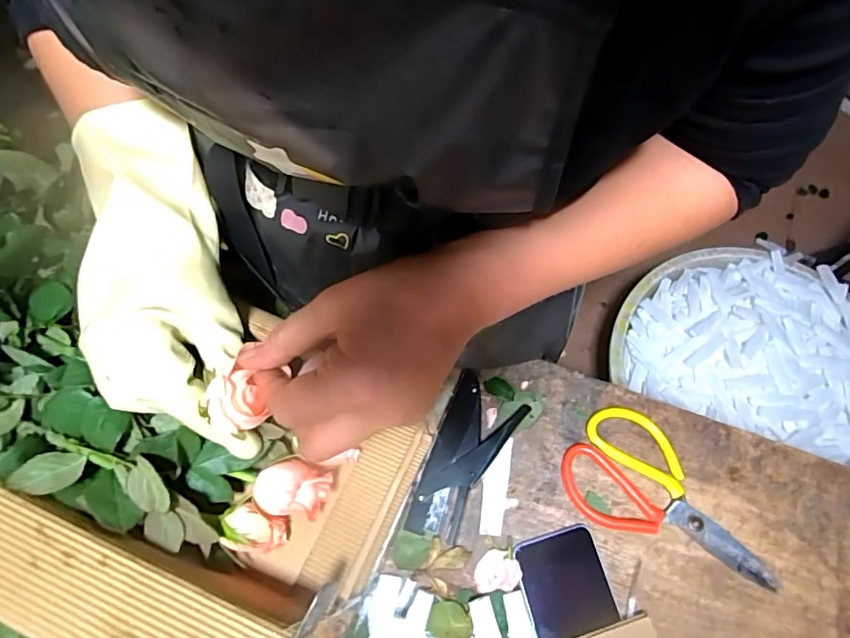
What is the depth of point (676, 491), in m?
0.456
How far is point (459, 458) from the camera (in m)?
0.454
